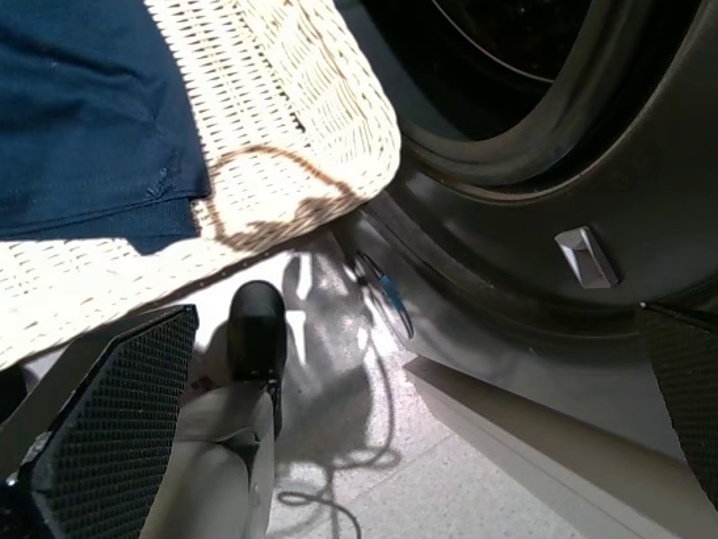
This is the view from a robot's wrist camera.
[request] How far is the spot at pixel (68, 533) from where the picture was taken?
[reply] 0.063 m
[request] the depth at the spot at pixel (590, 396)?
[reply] 0.240 m
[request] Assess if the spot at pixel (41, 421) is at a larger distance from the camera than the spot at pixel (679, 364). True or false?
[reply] false
